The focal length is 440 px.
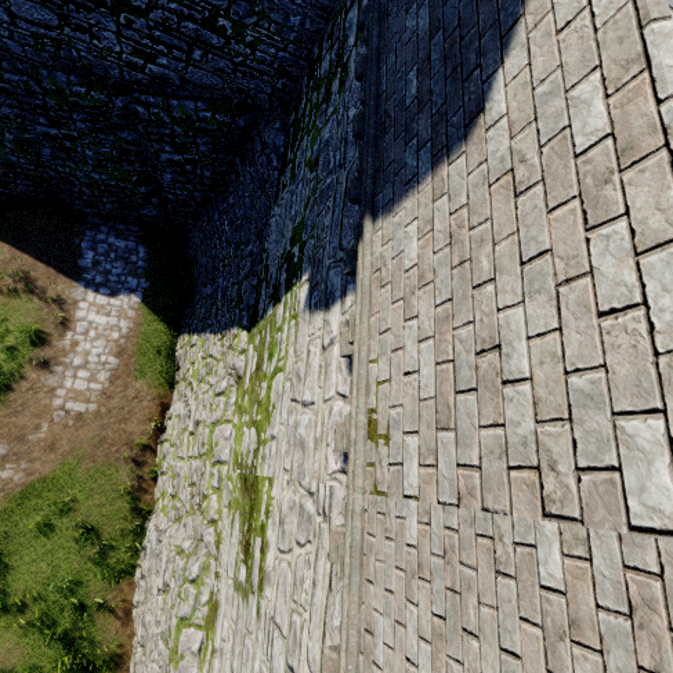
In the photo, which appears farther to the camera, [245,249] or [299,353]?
[245,249]

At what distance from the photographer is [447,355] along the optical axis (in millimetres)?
2587

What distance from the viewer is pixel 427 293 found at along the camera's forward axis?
2884mm

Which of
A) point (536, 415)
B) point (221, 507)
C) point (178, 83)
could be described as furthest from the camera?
point (178, 83)

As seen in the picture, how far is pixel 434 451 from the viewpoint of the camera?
8.43ft

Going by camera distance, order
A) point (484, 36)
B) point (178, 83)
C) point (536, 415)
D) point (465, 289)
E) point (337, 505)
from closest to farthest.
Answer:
point (536, 415)
point (465, 289)
point (484, 36)
point (337, 505)
point (178, 83)

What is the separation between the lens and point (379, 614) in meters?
2.87

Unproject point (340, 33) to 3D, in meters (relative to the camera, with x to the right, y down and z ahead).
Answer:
(0.09, -5.62, 7.88)

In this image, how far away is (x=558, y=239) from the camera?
6.29 feet

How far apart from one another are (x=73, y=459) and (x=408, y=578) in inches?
552

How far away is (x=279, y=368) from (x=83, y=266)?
10628 millimetres

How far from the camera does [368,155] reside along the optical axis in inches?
161

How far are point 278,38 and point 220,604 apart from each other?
39.0 ft

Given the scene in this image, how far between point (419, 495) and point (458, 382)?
0.73 metres

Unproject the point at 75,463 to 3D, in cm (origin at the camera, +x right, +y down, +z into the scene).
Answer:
(-757, 366, 1390)

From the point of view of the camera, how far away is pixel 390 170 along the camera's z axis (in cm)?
373

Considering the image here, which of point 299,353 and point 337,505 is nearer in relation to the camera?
point 337,505

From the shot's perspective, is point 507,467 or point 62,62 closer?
point 507,467

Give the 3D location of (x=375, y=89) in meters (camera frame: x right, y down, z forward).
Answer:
(0.40, -2.49, 4.28)

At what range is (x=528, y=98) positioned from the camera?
2.23 m

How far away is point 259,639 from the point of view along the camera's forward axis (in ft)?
21.5

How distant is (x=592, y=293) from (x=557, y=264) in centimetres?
24

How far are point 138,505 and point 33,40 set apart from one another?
12.5 meters
